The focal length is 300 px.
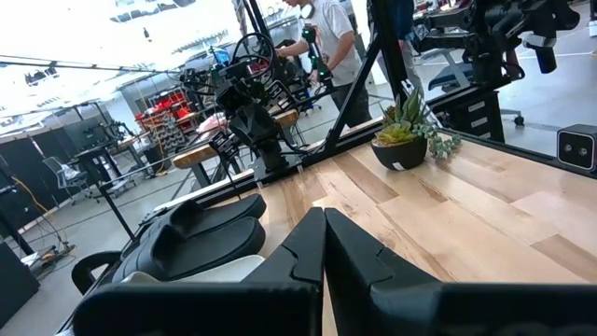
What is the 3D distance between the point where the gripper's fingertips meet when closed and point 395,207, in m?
0.379

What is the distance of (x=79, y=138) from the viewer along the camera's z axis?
4.738 m

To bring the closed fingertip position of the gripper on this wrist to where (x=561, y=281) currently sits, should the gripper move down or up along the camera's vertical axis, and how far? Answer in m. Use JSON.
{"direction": "down", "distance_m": 0.077}

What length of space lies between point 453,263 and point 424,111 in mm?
328

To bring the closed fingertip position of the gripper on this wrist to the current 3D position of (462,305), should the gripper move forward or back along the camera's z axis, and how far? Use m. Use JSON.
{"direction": "back", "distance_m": 0.075}

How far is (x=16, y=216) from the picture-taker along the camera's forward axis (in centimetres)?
388.2

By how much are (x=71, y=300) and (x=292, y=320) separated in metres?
3.472

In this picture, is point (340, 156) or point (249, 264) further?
point (340, 156)

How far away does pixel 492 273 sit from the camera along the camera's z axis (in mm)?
291

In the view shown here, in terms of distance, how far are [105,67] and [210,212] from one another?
5.360 m

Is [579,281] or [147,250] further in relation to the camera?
[147,250]

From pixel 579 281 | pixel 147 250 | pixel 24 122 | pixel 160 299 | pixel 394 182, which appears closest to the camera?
pixel 160 299

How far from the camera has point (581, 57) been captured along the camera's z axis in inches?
136.38

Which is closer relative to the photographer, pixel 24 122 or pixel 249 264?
pixel 249 264

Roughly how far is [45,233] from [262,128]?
5.226 m

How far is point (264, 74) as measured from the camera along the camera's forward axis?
58.8 cm

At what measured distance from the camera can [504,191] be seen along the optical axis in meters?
0.398

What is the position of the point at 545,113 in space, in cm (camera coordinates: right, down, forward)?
(207.8, -48.8, 253.8)

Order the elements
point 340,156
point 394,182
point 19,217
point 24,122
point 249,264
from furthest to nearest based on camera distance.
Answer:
1. point 24,122
2. point 19,217
3. point 340,156
4. point 394,182
5. point 249,264

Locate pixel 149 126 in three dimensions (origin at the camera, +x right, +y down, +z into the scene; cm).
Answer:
(-259.0, -76.4, 517.1)

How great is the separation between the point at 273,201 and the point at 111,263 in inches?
14.13

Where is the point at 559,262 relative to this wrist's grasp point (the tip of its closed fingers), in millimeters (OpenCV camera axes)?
(229, 66, 166)

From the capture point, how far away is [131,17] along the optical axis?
455.8cm

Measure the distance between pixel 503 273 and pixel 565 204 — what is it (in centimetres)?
13.0

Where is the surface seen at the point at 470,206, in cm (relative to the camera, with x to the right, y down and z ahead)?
(22.4, 4.7, 39.5)

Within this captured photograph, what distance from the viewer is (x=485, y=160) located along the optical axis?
0.491 metres

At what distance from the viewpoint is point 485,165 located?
0.473 meters
